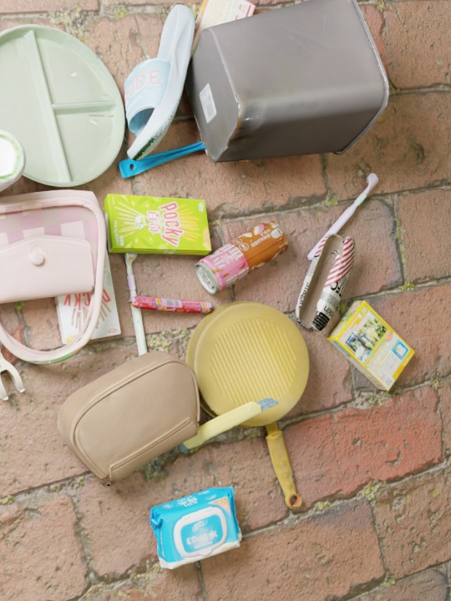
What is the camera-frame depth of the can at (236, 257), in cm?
118.6
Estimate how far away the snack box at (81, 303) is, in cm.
110.8
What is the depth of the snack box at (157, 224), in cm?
113.8
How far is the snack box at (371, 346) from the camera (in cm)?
129.4
